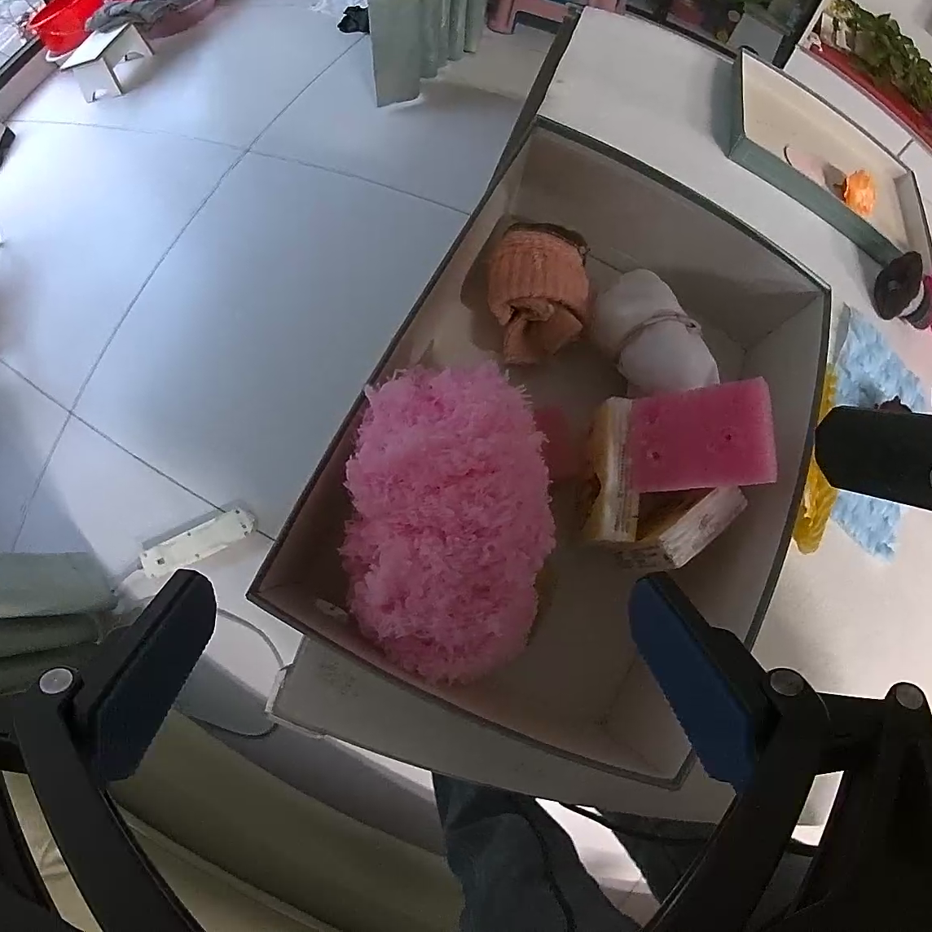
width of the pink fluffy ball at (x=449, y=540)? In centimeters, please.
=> 7.7cm.
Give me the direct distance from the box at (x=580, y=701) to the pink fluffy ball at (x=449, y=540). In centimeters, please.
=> 16.6cm.
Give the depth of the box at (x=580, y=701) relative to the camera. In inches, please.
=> 9.9in.
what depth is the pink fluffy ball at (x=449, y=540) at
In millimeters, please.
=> 172mm.
